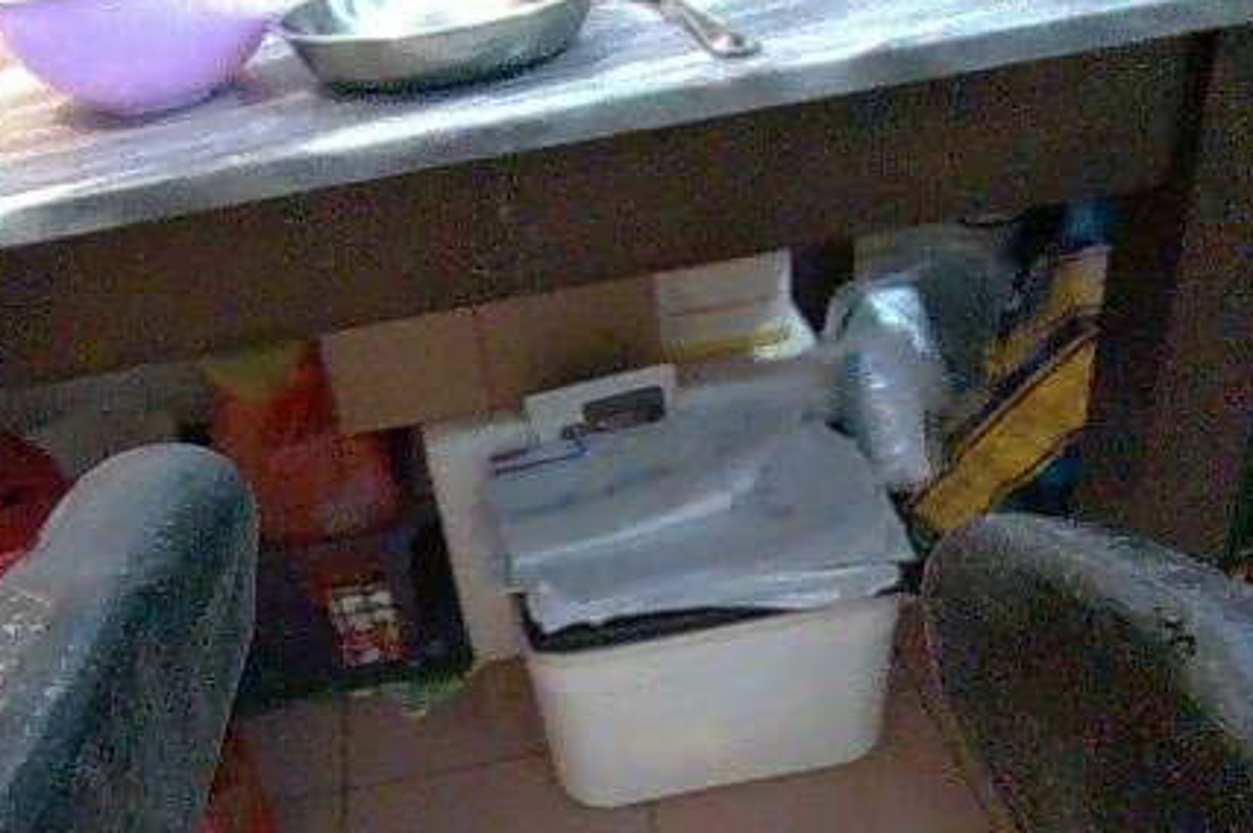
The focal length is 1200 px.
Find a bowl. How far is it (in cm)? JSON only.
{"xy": [139, 24], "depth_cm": 50.9}
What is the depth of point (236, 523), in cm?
9.6
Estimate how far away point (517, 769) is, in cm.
112.0
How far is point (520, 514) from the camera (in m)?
1.002
